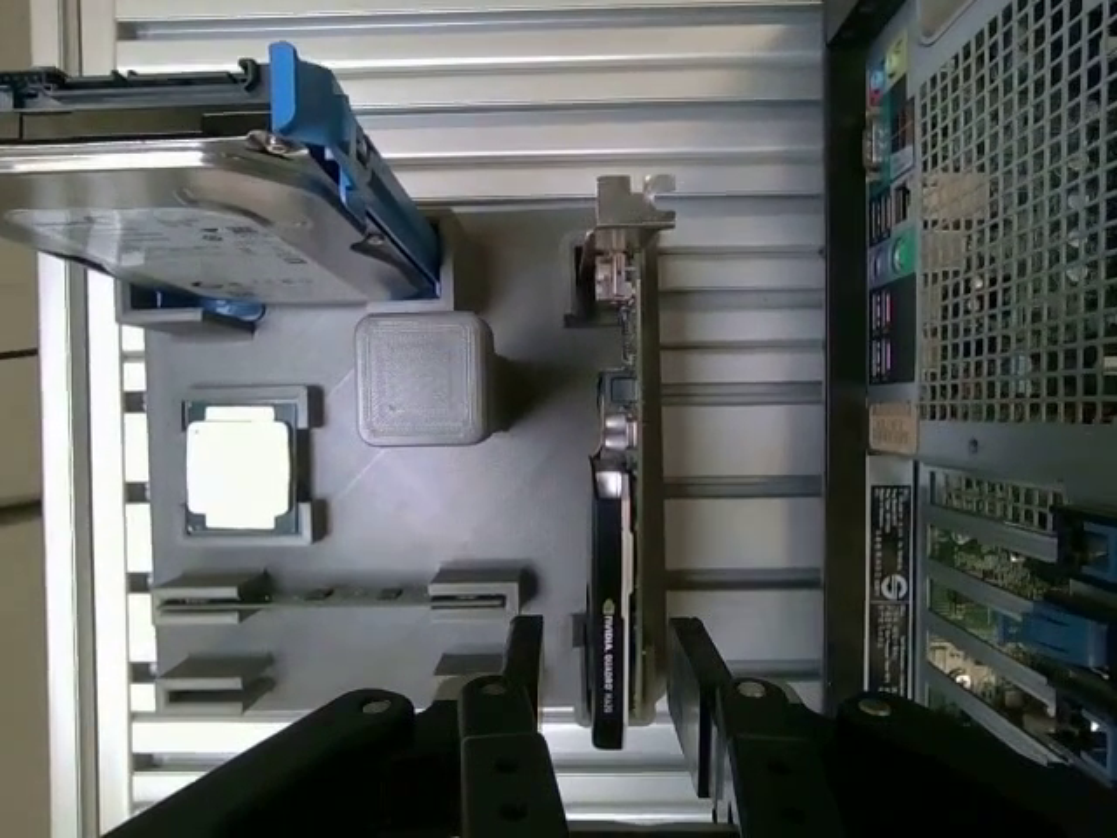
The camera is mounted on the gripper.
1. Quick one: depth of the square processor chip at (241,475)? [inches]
The depth is 10.8 inches.
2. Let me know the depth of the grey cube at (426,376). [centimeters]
Around 14.8 centimeters.
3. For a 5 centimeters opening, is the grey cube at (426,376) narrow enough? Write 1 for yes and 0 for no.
1
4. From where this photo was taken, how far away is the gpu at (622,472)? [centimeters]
That's 21.5 centimeters.
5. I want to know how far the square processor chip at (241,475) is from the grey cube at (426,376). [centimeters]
They're about 16.3 centimeters apart.
